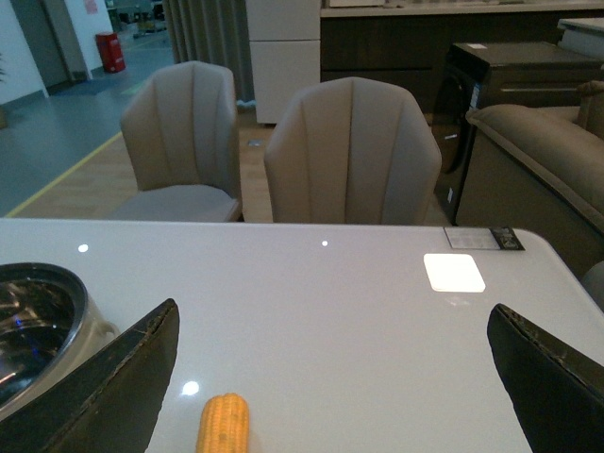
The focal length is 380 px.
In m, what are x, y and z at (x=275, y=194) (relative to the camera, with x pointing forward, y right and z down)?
(1.024, -0.074, -0.098)

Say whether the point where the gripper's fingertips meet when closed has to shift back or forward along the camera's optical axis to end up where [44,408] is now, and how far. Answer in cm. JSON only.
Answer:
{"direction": "back", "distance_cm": 3.7}

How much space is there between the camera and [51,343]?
0.46 meters

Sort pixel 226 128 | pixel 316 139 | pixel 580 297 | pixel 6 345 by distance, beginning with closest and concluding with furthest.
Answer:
pixel 6 345
pixel 580 297
pixel 316 139
pixel 226 128

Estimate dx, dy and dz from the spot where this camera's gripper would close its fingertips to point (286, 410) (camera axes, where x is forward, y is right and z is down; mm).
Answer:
(345, -27, 191)

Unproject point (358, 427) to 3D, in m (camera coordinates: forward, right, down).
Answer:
(0.432, 0.065, 0.227)

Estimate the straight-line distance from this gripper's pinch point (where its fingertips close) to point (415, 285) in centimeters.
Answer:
57.9

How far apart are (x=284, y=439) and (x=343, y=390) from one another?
0.10 m

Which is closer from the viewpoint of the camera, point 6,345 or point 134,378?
point 134,378

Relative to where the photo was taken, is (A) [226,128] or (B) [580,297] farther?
(A) [226,128]

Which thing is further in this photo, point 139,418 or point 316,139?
point 316,139

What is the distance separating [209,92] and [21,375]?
3.490 feet

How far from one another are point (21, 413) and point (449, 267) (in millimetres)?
697

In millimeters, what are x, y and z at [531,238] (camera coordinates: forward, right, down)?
(754, 464, 15)

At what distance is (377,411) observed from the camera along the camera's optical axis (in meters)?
0.45

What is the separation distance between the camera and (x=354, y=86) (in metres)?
1.01

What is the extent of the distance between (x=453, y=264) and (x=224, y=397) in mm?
474

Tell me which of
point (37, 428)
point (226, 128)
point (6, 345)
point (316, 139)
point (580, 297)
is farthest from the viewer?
point (226, 128)

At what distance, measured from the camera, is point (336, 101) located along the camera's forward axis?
1.00 meters

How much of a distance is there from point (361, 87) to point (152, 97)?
2.611 ft

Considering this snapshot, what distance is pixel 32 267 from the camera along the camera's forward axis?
45.1cm

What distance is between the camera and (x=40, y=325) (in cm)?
46.1

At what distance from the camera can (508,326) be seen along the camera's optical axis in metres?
0.09

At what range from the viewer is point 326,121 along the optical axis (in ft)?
3.32

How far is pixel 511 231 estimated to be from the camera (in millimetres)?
757

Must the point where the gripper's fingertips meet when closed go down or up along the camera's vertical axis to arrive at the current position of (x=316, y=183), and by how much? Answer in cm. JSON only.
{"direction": "up", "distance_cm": 15.7}

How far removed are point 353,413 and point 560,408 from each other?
41.4cm
